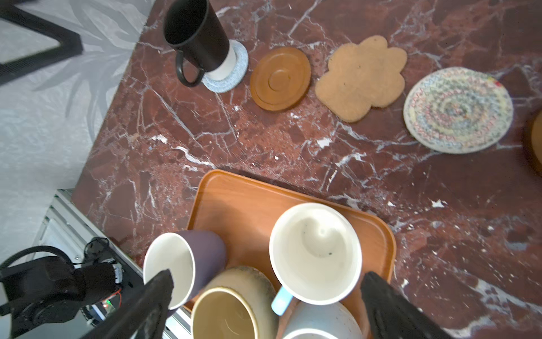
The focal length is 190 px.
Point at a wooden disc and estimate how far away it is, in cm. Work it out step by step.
Position in the image: (281, 74)
Edges: (280, 48), (280, 110)
Apparent span = 110 − 48 = 62 px
Actual span ≈ 11.0 cm
Depth = focal length × actual span / apparent span = 190 × 11.0 / 62 = 33.7 cm
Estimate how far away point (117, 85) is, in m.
0.555
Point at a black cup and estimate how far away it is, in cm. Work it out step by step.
Position in the image: (196, 36)
Edges: (172, 47), (223, 30)
Apparent span = √((223 − 172)² + (47 − 30)²) = 54 px
Actual span ≈ 8.7 cm
Depth = focal length × actual span / apparent span = 190 × 8.7 / 54 = 30.6 cm
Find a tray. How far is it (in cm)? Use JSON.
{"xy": [240, 205], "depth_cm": 32.5}
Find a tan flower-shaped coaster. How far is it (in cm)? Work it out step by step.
Position in the image: (362, 82)
Edges: (335, 51), (392, 102)
Apparent span = √((392 − 335)² + (102 − 51)²) = 76 px
Actual span ≈ 11.6 cm
Depth = focal length × actual span / apparent span = 190 × 11.6 / 76 = 29.0 cm
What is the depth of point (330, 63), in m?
0.307
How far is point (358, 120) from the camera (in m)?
0.280
